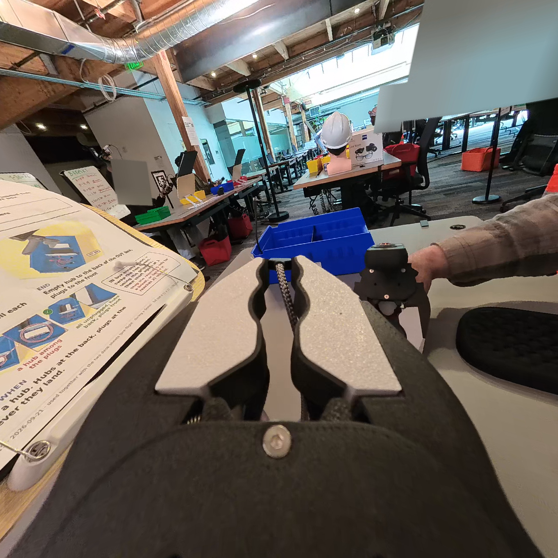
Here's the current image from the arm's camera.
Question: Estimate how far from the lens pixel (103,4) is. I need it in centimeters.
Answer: 283.3 cm.

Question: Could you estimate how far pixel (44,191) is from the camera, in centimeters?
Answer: 33.1 cm.

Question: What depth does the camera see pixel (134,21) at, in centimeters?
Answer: 331.1 cm.

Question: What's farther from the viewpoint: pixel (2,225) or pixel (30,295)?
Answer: Pixel (2,225).

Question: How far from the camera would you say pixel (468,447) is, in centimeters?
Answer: 5.1 cm.

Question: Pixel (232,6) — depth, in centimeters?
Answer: 284.8 cm.

